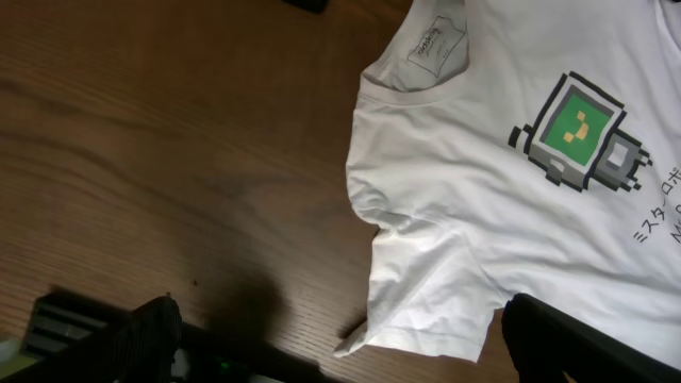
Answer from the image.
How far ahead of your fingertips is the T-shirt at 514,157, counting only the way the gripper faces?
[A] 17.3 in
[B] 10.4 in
B
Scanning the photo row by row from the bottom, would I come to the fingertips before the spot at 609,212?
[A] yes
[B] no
A
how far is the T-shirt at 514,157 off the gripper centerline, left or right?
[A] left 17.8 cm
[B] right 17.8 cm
B
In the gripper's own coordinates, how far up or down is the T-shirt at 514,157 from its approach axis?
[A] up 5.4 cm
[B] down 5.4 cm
B
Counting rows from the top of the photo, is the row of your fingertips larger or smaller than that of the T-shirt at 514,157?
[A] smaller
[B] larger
B
